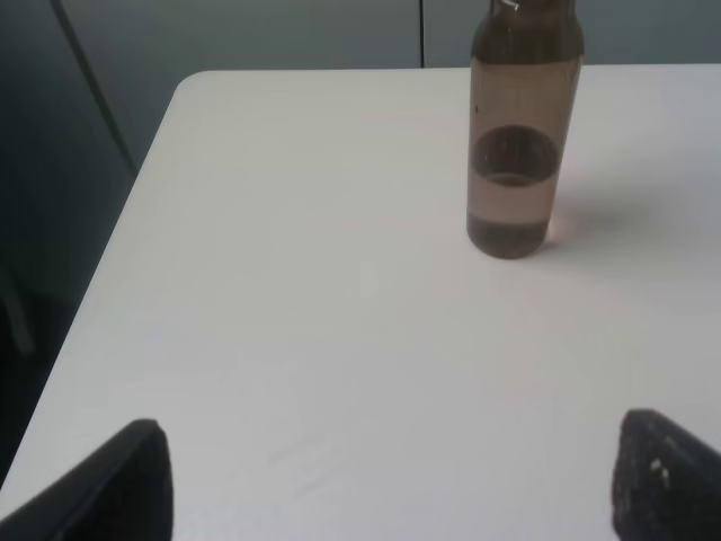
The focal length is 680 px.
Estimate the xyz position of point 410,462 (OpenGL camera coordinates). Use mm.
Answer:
(31, -115, -405)

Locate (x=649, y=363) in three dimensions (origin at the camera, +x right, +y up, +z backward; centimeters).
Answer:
(18.4, -6.1, -43.7)

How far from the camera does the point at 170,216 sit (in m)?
0.555

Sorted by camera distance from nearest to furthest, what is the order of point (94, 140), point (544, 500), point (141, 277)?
1. point (544, 500)
2. point (141, 277)
3. point (94, 140)

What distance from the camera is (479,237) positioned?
19.74 inches

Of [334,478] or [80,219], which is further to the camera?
[80,219]

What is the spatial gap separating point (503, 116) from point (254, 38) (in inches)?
18.49

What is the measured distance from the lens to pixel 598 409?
41.9cm

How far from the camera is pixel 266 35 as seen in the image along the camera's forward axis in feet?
2.608

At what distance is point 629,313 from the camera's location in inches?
18.24

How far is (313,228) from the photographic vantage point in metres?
0.537

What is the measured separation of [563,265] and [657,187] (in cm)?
11.4

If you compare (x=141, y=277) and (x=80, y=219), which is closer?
(x=141, y=277)

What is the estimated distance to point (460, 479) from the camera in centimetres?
39.7

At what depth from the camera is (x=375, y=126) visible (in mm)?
614

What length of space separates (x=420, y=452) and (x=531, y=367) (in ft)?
0.303

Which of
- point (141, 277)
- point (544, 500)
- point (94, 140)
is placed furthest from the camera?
point (94, 140)

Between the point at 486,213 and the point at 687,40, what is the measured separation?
17.24 inches

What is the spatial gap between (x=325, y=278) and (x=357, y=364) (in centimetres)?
7.8

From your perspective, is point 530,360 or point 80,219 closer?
point 530,360

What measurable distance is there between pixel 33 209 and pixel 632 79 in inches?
33.05

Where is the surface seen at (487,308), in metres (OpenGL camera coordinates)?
(0.089, -0.029, -0.474)

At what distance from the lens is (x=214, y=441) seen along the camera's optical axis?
16.66 inches
